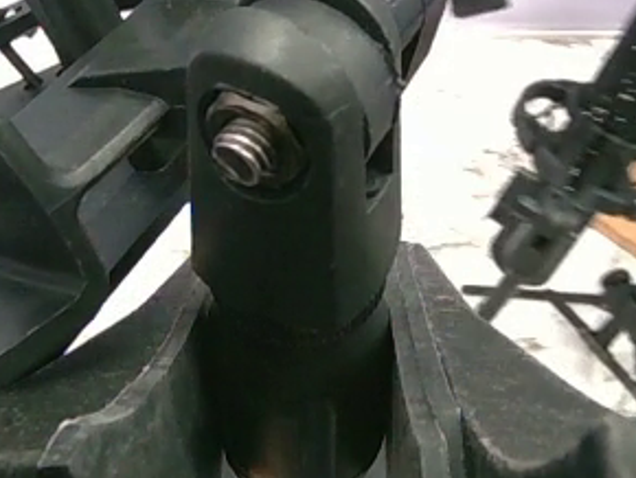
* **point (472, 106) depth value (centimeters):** 77
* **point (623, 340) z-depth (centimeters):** 66
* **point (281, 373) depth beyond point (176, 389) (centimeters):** 2
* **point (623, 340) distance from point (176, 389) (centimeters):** 63
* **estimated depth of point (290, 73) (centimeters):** 8
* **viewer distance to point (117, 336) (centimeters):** 10
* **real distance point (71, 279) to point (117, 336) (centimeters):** 1
